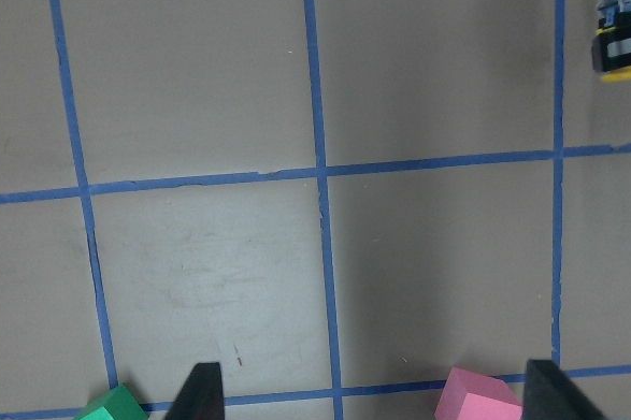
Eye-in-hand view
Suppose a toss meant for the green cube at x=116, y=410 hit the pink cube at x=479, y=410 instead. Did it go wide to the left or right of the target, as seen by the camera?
right

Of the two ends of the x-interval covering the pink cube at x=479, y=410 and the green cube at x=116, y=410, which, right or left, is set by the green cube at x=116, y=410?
left

